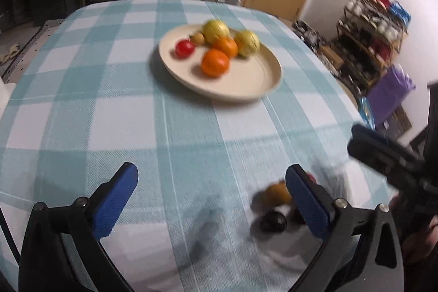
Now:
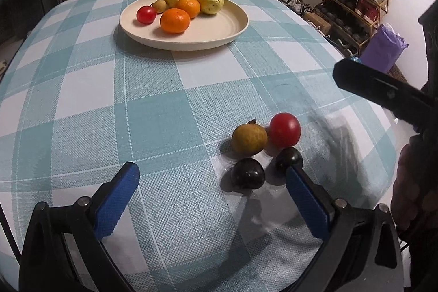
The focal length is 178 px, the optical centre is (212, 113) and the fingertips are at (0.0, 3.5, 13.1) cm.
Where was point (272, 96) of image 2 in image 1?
[296, 153]
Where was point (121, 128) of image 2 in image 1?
[165, 174]
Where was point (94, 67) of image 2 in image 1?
[130, 99]
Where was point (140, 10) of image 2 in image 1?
[180, 44]
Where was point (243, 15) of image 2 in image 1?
[278, 65]
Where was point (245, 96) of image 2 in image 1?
[275, 153]
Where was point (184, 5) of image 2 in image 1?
[224, 46]
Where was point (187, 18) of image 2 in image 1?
[227, 62]
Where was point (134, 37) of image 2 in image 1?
[174, 75]
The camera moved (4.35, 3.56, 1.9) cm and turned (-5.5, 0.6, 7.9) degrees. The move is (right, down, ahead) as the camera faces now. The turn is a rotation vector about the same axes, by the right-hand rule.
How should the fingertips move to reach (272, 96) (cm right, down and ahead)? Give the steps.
Match in image 1: (296, 153)
Lens distortion: too large to triangulate
Depth ~ 19.8 cm
Right of the camera ~ 7.1 cm
Down from the camera ~ -2.0 cm
Offset = (right, down, depth) - fingertips = (7.1, -2.0, 19.8) - (0.0, 3.5, 13.1) = (7.1, -5.5, 6.7) cm
Between the fingers? no
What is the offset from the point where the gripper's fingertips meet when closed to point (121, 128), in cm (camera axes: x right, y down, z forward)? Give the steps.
Match in image 1: (165, 174)
Lens distortion: too large to triangulate
Depth ~ 14.8 cm
Right of the camera ~ -8.3 cm
Down from the camera ~ 1.4 cm
Offset = (right, down, depth) - fingertips = (-8.3, 1.4, 14.8) - (0.0, 3.5, 13.1) = (-8.3, -2.1, 1.7) cm
Between the fingers? no
